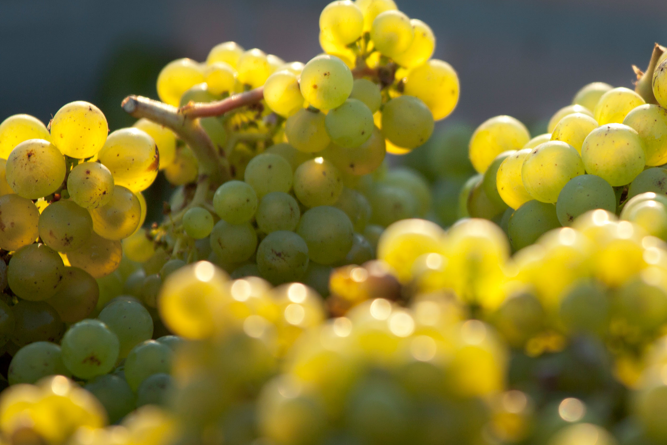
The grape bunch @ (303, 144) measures 8.9 centimetres across.
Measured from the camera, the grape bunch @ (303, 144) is 47.7 centimetres away.
